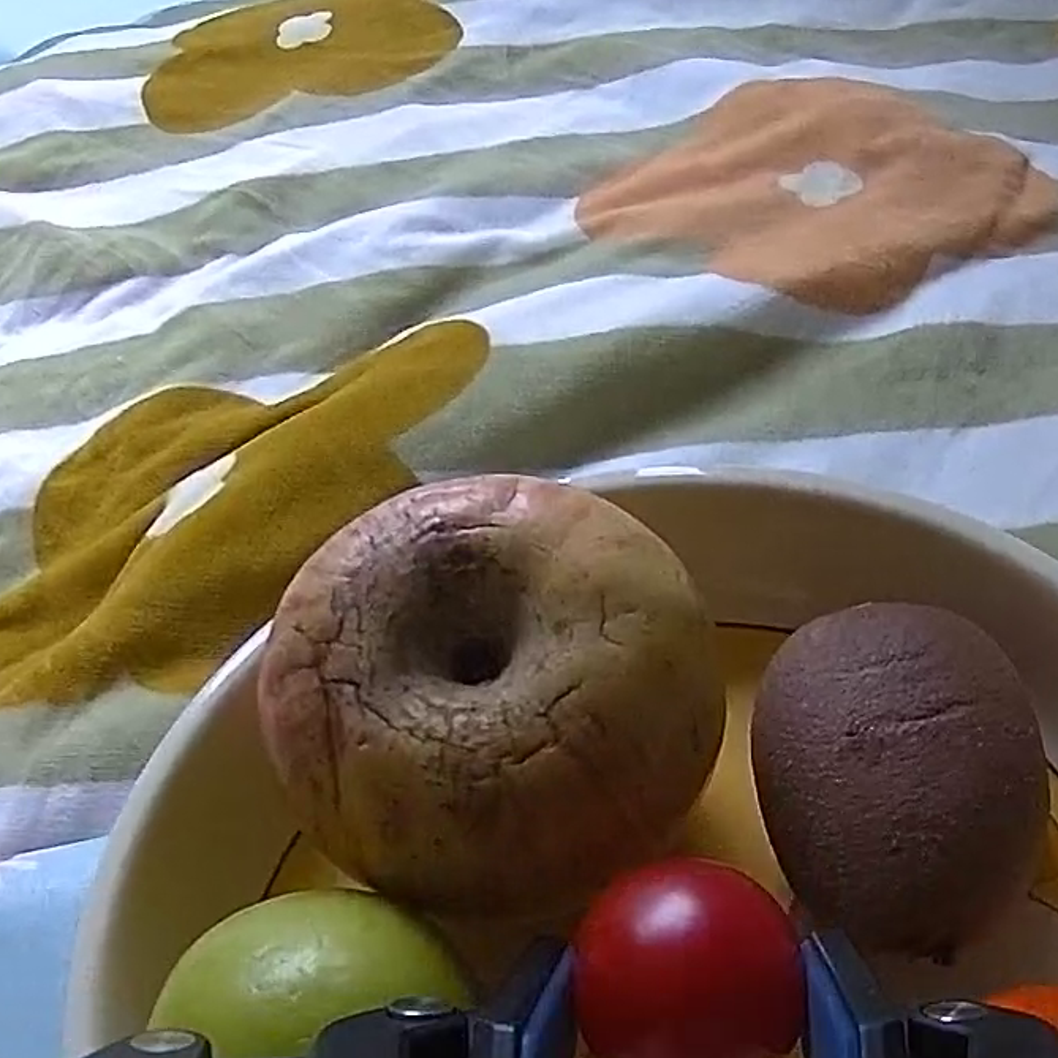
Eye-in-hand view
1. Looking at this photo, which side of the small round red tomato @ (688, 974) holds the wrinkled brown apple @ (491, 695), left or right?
Left.
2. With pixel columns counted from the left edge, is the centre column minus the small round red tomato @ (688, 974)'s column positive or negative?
Negative.
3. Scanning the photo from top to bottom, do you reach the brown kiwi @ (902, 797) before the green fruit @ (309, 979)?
Yes.
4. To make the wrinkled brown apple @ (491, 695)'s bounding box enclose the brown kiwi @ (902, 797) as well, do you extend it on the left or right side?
Right.
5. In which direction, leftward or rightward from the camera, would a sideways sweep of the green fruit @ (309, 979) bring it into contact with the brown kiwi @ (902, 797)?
Rightward.
